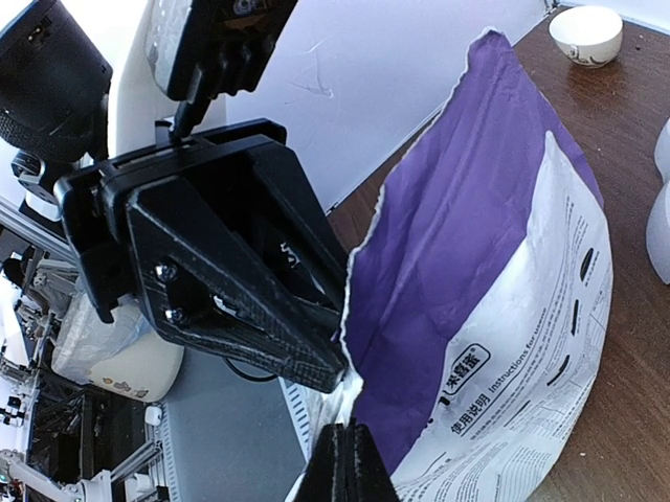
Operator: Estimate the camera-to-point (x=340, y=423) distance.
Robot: 8.8 centimeters
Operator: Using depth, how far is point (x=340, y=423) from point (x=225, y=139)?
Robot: 11.3 centimeters
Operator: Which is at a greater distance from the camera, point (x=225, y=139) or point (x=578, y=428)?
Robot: point (x=578, y=428)
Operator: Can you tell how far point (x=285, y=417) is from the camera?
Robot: 46.0 centimeters
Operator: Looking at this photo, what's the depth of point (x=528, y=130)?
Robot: 11.1 centimeters
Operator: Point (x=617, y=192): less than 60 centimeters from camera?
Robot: yes
